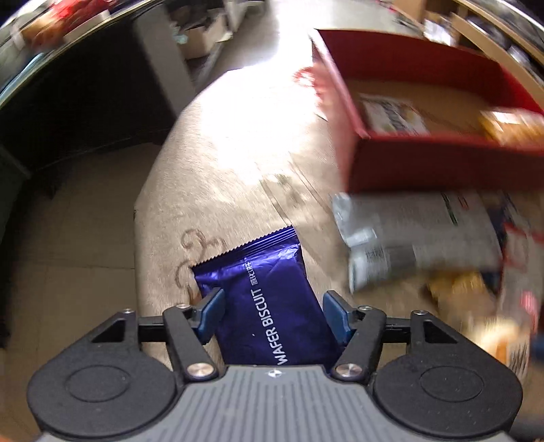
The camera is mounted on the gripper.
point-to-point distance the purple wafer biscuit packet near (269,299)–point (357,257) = 58 mm
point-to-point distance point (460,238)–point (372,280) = 73 mm
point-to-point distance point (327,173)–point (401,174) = 60 mm
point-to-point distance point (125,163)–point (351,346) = 636 mm
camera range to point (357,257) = 147 mm
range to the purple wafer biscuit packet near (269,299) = 138 mm
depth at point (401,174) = 146 mm
